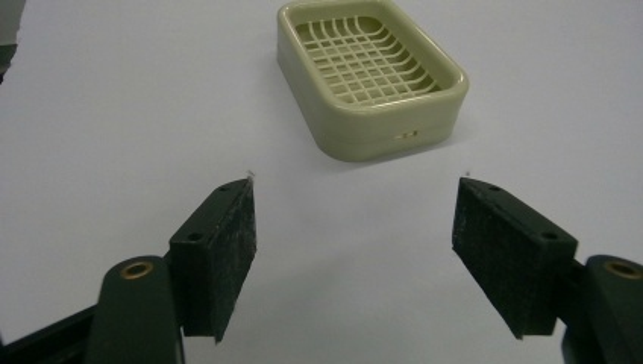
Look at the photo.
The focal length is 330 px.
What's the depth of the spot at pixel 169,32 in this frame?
255 millimetres
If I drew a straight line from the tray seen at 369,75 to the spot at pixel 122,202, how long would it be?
153 millimetres
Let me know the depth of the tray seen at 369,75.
201 millimetres
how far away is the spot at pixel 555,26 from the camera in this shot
289 millimetres
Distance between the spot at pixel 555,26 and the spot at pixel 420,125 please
218 millimetres
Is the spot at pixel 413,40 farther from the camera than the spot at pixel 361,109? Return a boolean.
true
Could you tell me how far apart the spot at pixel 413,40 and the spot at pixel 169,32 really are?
185 millimetres
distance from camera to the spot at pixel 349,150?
177 millimetres
